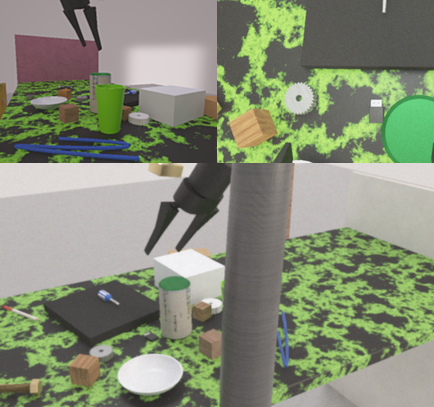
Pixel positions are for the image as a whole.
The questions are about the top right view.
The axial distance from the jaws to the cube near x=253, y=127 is 16 centimetres.
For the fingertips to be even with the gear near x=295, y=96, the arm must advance 20 centimetres.
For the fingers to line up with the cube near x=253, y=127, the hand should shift 14 centimetres to the left.
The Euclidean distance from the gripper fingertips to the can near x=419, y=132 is 8 centimetres.
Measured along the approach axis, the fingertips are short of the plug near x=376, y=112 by 17 centimetres.
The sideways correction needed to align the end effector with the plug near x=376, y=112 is 2 centimetres to the right.
